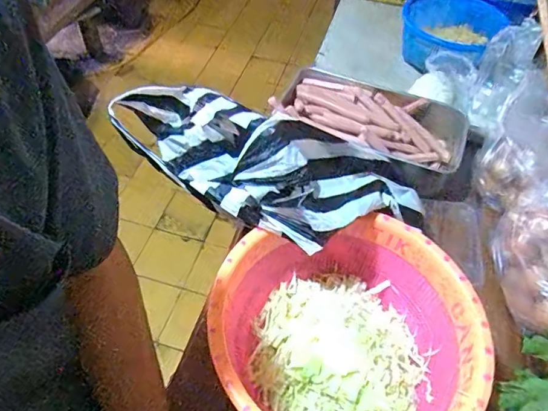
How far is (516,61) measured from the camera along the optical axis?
788 mm

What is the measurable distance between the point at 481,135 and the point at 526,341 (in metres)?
0.429

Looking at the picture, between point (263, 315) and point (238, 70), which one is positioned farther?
point (238, 70)

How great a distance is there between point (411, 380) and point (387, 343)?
56 millimetres

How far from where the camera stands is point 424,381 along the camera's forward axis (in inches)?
22.79

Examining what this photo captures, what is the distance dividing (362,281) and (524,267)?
0.235 meters

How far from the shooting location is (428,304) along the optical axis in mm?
608

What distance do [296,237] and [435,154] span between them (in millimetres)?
402

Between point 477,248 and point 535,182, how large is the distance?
142mm

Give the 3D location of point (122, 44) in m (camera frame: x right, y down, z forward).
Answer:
(-0.756, -0.806, 2.189)

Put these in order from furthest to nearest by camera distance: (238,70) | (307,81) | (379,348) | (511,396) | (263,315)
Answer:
(238,70), (307,81), (263,315), (379,348), (511,396)

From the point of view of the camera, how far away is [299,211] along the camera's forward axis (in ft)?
1.790

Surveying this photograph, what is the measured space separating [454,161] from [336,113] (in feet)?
0.789

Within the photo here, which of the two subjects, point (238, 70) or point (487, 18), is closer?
point (487, 18)

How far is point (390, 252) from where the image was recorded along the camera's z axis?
622 millimetres

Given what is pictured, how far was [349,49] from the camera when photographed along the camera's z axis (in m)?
1.277

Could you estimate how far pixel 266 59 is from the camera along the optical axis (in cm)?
226.9

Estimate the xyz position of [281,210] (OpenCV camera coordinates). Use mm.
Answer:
(9, 7, 562)

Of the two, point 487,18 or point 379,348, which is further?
point 487,18

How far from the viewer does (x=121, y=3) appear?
221.0cm

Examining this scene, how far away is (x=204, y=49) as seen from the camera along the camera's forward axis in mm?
2296

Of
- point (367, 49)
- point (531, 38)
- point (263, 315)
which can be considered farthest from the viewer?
point (367, 49)

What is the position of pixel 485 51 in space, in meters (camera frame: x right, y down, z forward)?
(0.391, -0.284, 0.824)
